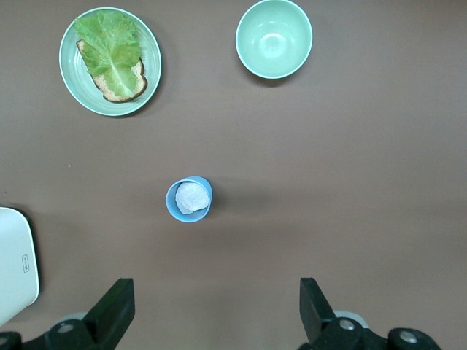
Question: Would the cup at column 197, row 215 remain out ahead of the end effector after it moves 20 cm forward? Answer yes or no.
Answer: yes

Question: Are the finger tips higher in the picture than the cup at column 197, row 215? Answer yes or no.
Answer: no

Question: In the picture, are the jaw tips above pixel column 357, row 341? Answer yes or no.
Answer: yes

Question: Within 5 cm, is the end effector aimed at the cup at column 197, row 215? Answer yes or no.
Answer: no

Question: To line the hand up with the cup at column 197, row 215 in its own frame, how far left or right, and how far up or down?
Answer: left: 6.3 cm / down: 4.1 cm

